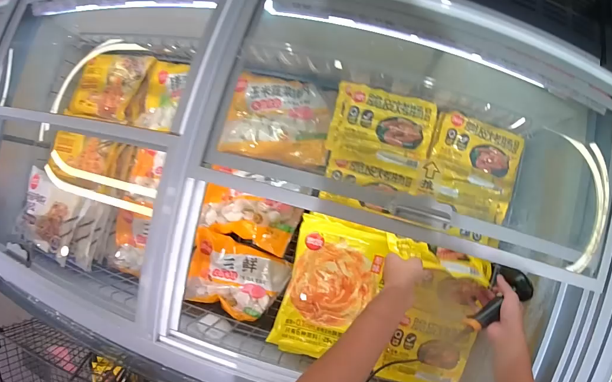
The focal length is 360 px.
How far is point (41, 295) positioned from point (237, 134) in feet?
1.96

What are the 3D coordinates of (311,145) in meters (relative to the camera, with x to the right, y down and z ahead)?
(0.014, -0.114, 0.902)

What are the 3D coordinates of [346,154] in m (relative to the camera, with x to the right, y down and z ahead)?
(0.089, -0.081, 0.797)

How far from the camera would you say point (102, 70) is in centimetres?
92.7

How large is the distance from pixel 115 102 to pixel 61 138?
0.693ft

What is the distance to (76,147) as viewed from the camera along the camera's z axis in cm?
90.6

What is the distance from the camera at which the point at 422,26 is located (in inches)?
21.02

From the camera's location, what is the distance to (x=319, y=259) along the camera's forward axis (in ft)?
2.43

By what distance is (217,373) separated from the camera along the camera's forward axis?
0.51 meters

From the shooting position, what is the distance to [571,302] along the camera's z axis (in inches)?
19.31

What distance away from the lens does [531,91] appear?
0.67 m

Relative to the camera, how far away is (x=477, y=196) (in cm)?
76.3

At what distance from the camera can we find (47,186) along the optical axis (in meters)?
0.82

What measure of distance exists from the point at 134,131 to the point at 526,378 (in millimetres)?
715

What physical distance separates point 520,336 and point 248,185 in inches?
18.38

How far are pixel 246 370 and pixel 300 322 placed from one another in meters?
0.23

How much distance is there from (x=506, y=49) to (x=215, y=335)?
83.0cm

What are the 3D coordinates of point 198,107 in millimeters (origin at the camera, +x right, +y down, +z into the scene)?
(-167, -130, 533)
